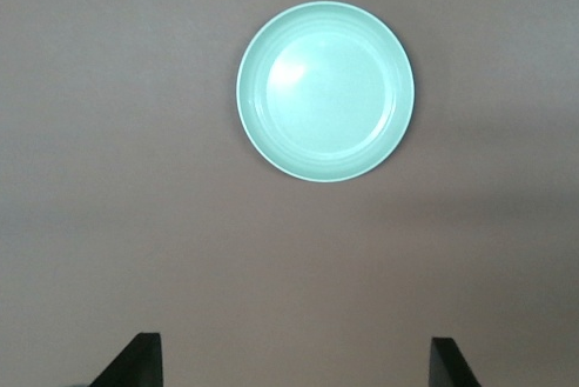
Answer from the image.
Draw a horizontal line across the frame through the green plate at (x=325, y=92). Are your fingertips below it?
yes
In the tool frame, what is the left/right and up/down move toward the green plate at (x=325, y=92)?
right: 0.01 metres and up: 0.14 metres
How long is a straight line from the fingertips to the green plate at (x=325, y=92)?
around 0.41 metres
